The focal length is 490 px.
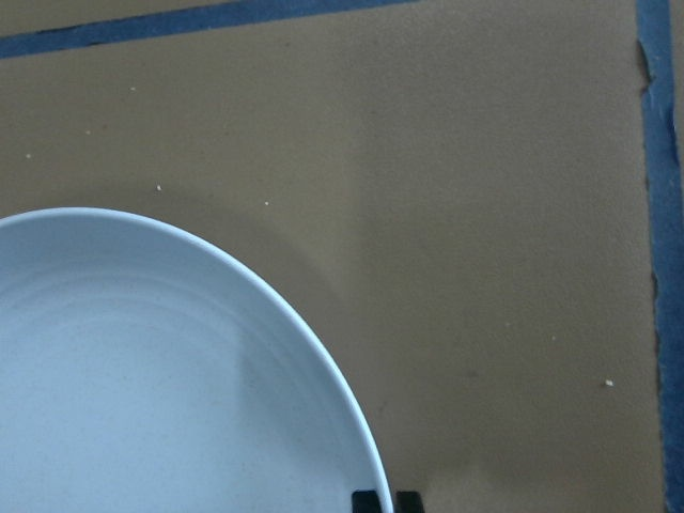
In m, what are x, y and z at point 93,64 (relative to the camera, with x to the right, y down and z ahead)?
(-0.104, -0.079, 0.205)

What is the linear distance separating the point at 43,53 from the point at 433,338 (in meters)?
0.20

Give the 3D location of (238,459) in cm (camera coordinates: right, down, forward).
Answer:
(-3.8, 7.4, 18.0)

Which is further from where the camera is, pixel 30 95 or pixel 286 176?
pixel 30 95

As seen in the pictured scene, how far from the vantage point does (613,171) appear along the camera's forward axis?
0.533 feet

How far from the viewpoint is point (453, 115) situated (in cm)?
17.4

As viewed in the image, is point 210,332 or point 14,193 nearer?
point 210,332

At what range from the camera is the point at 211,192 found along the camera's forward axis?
7.51 inches

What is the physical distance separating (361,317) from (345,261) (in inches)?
0.83

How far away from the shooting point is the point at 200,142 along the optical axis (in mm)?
193

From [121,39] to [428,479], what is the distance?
0.681ft

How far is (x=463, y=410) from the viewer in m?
0.17

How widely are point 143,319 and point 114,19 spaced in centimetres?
12.5

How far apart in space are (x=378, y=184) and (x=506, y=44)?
65 mm

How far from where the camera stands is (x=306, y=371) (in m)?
0.17

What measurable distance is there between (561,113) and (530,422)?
104 mm

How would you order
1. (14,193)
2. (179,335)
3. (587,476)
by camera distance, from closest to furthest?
(587,476) < (179,335) < (14,193)

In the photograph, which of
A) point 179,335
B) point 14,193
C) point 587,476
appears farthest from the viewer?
point 14,193

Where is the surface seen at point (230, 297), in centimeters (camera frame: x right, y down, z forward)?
(-4.0, 1.5, 17.4)

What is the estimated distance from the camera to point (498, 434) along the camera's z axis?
0.540 feet

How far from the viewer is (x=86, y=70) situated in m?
0.21

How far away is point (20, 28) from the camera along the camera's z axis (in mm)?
213

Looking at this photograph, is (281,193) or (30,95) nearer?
(281,193)
